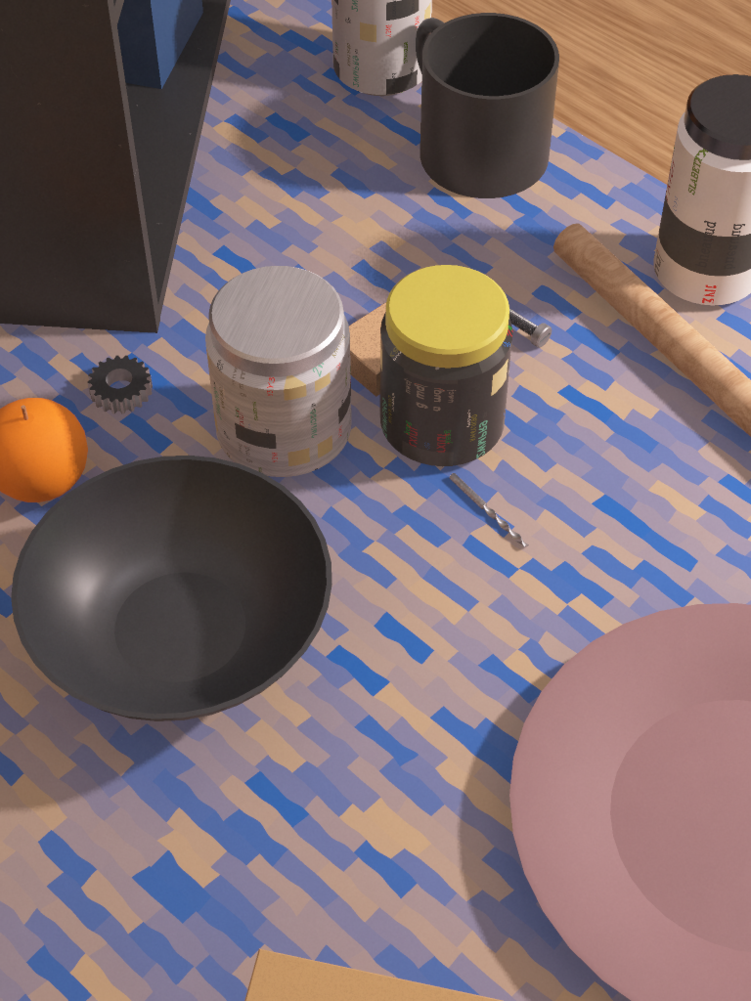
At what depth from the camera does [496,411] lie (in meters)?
0.980

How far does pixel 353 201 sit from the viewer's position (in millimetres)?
1146

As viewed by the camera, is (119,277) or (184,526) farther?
(119,277)

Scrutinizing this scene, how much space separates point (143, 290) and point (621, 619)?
35.8 cm

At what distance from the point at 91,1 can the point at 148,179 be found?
273mm

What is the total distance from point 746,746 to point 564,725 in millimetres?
97

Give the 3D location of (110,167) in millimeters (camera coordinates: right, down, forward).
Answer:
(-152, -191, 964)

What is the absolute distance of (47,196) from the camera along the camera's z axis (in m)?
0.986

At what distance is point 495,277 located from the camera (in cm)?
110.2

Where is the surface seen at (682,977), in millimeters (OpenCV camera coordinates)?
(146, 227, 800)

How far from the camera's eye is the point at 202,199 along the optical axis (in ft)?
3.765

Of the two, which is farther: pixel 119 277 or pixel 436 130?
pixel 436 130

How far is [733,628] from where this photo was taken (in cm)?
91.7

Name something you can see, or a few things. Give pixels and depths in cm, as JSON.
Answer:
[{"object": "bolt", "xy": [531, 328], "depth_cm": 106.0}, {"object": "jar", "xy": [280, 370], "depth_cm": 92.4}]

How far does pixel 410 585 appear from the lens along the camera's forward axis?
95.3cm

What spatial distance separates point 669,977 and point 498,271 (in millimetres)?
490

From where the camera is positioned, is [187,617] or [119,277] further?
[119,277]

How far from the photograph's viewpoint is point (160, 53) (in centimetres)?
118.4
